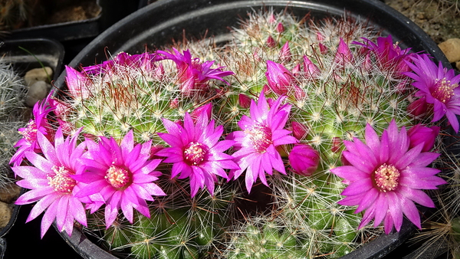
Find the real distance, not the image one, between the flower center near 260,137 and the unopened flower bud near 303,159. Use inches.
0.4 inches

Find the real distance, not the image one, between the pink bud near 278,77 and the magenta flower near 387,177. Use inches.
1.6 inches

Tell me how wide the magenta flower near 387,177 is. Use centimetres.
2.4 centimetres

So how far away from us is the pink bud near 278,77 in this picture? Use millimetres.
160 millimetres

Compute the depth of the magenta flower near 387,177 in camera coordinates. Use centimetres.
13.6 centimetres

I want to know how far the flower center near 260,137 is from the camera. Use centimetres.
14.6 centimetres

